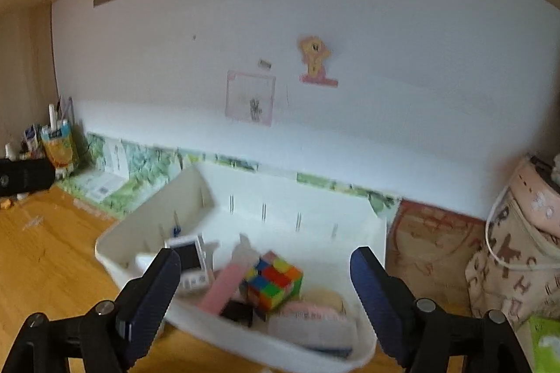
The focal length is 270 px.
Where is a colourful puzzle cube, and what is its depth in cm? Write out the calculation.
Pixel: (273, 277)
Endpoints: (257, 262), (287, 302)
Apparent size = √((287 - 257)² + (302 - 262)²) = 50 px
Physical size ≈ 5.7 cm
Depth = focal length × physical size / apparent size = 270 × 5.7 / 50 = 30.8 cm
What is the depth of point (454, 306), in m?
0.293
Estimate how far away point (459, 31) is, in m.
0.223
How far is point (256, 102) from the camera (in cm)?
36.7
